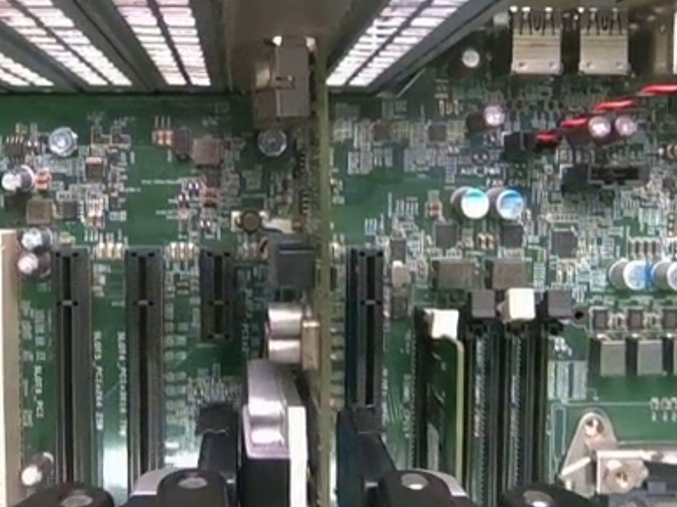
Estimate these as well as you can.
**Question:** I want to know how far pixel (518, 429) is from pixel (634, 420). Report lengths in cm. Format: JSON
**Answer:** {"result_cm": 3.5}

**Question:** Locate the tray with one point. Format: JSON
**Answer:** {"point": null}

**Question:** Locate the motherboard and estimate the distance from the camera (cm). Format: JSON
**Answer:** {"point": [132, 168], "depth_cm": 18.7}

